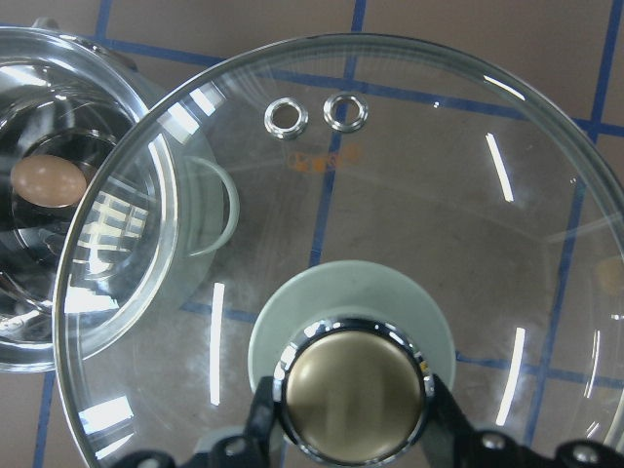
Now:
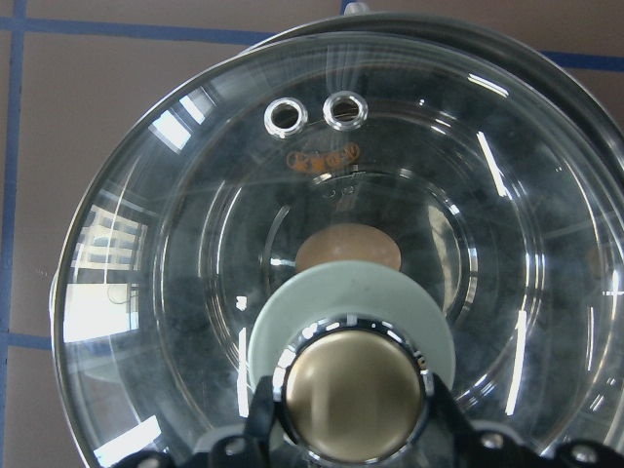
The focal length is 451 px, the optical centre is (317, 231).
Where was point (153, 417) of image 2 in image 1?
out of view
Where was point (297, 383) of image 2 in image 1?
moved
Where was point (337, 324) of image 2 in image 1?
moved
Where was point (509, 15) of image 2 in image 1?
[215, 33]
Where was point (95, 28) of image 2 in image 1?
out of view
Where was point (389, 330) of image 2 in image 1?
moved
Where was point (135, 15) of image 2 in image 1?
out of view
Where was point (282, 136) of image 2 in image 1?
moved
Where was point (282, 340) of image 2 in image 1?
moved
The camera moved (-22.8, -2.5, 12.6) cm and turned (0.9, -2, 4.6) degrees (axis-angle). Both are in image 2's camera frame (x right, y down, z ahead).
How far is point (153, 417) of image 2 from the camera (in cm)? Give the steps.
Match in image 1: out of view, so can't triangulate
Depth by eye ≈ 20.6 cm
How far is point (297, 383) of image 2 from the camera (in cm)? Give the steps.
Match in image 1: it moved, so can't triangulate
Depth by eye ≈ 12.7 cm
